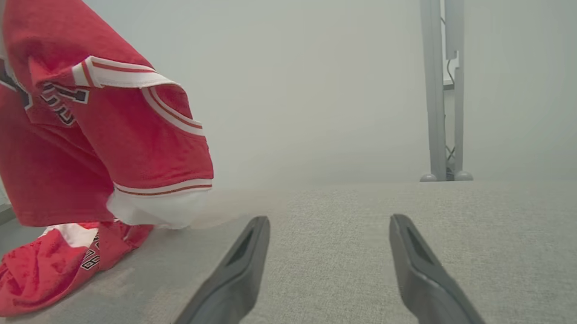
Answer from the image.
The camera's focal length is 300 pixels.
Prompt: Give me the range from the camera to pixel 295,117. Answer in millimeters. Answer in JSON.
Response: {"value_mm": 789}

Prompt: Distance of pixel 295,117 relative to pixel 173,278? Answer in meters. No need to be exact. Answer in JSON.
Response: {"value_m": 0.54}

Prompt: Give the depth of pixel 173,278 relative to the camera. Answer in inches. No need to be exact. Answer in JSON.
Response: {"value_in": 13}

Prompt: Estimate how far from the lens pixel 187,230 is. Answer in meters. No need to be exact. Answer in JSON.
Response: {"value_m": 0.43}

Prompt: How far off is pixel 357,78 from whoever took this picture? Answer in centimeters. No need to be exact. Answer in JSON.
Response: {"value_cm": 67}

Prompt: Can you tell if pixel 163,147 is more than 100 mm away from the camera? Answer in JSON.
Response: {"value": true}

